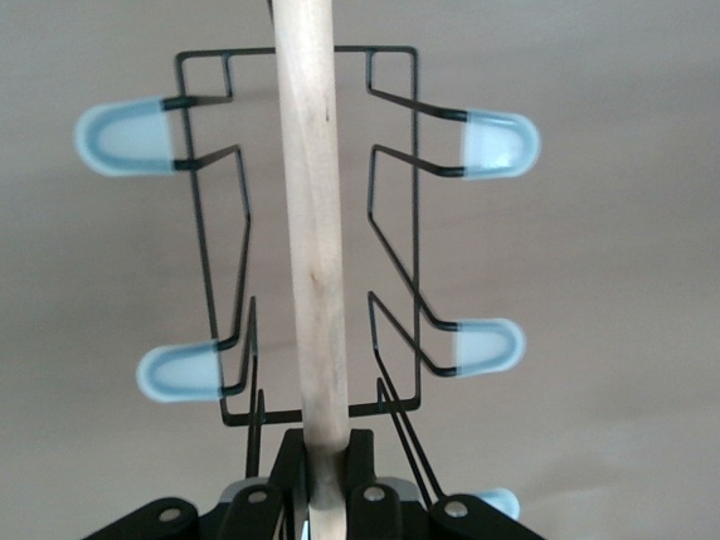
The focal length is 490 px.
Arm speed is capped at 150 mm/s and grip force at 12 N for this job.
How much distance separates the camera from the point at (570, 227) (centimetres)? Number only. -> 48.6
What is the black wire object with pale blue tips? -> A wire rack
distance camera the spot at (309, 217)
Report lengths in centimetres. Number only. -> 12.0
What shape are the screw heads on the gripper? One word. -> Round
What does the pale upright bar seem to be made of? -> Wood
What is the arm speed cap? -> 150 mm/s
